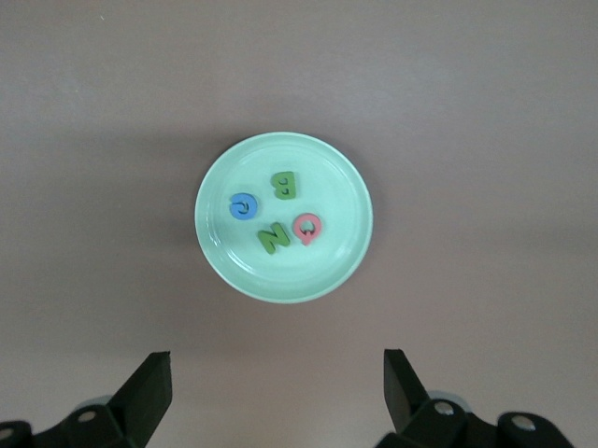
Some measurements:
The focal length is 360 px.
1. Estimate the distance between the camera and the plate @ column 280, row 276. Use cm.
roughly 44.3 centimetres
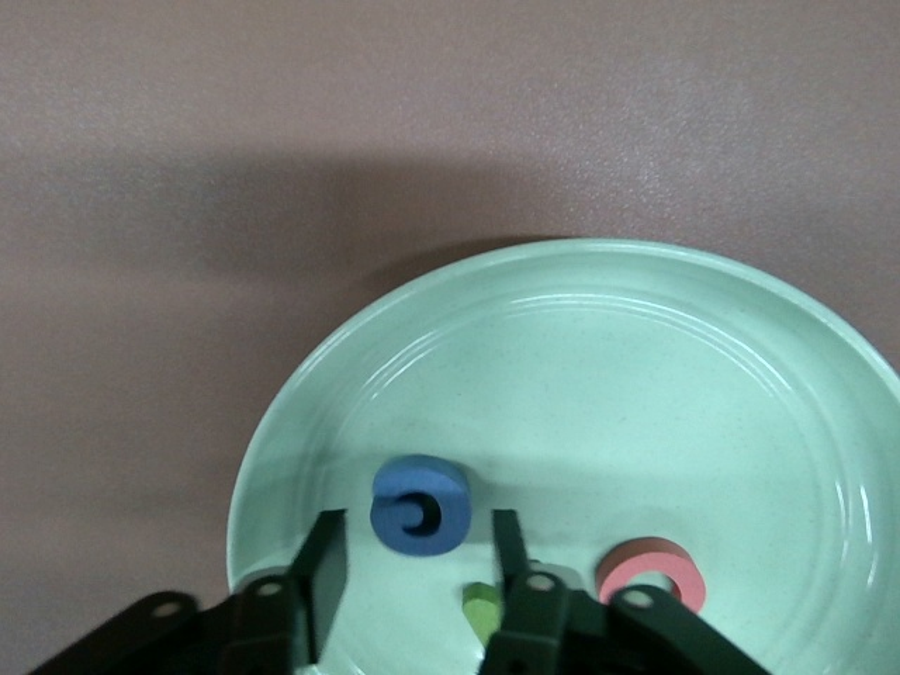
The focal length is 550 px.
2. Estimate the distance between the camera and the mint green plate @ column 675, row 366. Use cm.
roughly 15.5 centimetres
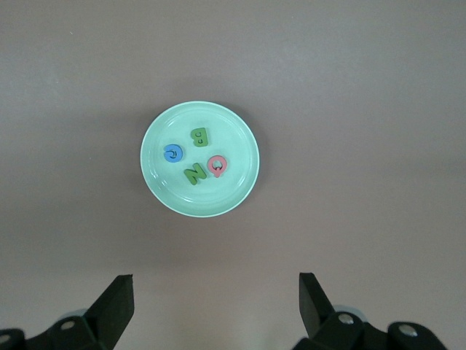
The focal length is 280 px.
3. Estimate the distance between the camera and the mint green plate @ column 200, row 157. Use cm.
roughly 48.8 centimetres
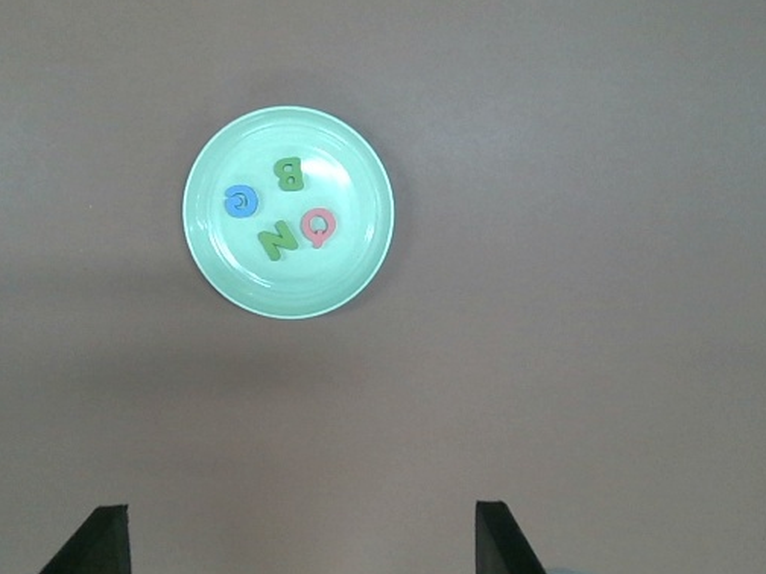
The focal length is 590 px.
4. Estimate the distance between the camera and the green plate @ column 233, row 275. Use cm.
roughly 57.7 centimetres
